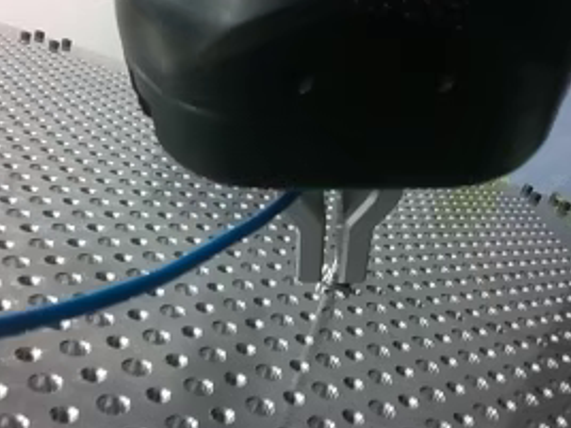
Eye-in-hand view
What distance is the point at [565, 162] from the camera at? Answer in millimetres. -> Roughly 913mm.
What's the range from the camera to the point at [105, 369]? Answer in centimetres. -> Maybe 19.3cm.
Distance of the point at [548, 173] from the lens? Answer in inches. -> 35.4in from the camera.
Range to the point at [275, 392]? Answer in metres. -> 0.207m from the camera.
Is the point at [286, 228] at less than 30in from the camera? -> Yes.
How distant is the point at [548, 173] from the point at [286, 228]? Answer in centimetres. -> I'd say 65.5cm.
